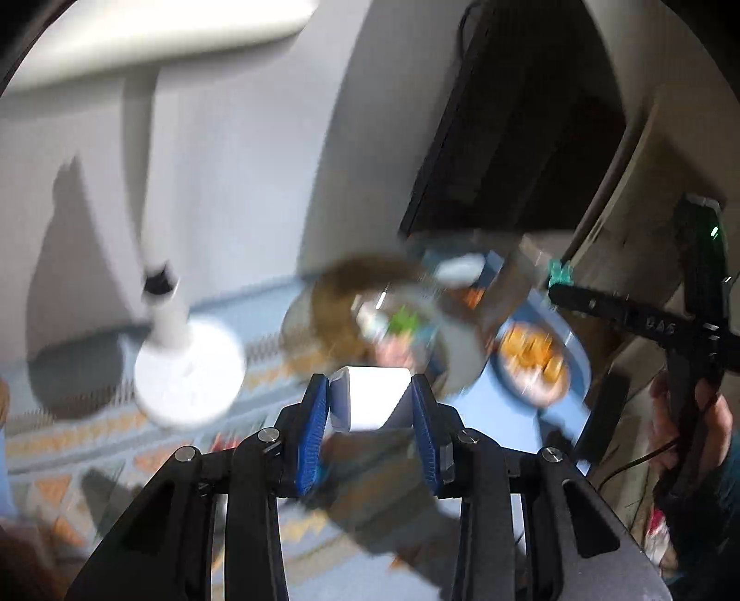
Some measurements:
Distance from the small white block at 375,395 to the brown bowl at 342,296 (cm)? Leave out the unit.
35.2

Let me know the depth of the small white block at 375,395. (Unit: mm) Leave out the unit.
109

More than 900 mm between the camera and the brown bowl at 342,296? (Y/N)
N

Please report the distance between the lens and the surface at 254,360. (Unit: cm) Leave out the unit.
35.9

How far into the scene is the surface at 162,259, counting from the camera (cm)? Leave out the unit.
22.9

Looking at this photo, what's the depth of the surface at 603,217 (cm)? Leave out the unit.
118.8

